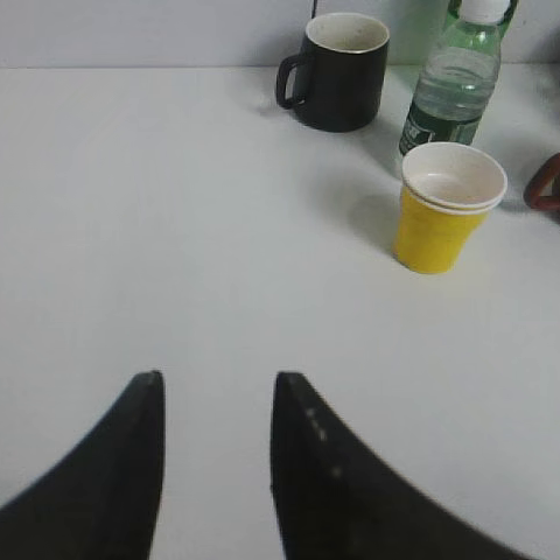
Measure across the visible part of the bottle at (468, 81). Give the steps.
Physical size ≈ 5.5 cm
Edge pixels: (425, 67), (492, 89)
Apparent size = √((492 − 425)² + (89 − 67)²) = 71 px
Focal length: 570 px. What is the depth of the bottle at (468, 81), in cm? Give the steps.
Depth = focal length × physical size ÷ apparent size = 570 × 5.5 ÷ 71 = 44.2 cm
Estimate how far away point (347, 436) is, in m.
0.090
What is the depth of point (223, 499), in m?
0.335
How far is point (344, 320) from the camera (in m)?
0.421
